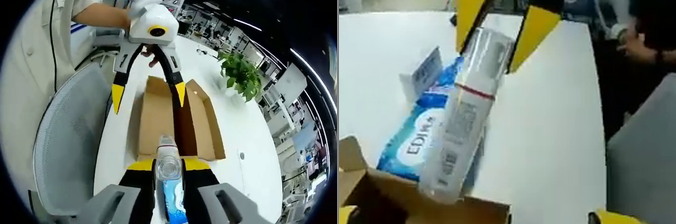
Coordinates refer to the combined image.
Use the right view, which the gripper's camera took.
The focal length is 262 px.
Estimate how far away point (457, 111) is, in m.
0.161
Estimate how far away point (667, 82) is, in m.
0.284
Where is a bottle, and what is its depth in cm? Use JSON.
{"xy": [464, 112], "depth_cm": 16.1}
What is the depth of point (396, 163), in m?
0.322
